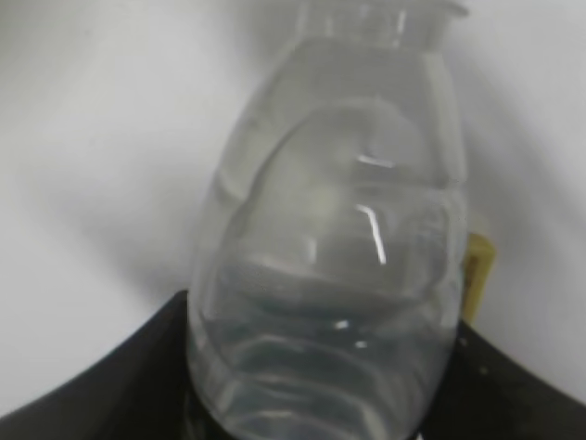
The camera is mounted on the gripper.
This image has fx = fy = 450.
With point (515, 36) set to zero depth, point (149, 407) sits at -29 millimetres.
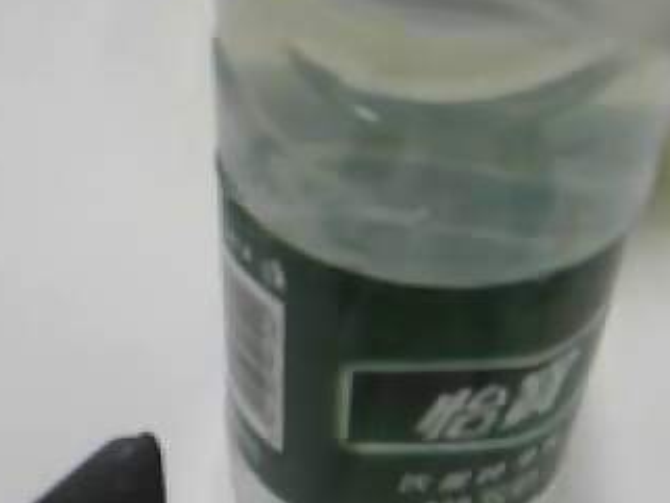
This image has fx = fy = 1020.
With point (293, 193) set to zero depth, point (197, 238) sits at 121 millimetres.
